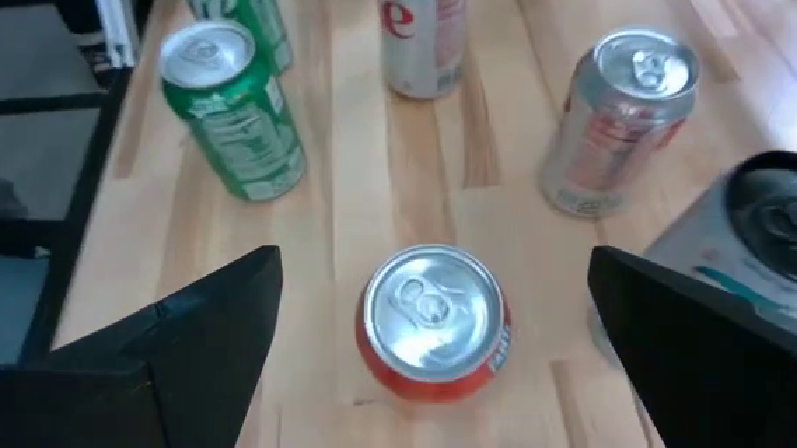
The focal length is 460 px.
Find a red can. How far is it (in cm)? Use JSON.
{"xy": [432, 321], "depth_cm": 17.6}
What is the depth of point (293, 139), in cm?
31.7
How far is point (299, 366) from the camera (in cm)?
28.6
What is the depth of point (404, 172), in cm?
35.6
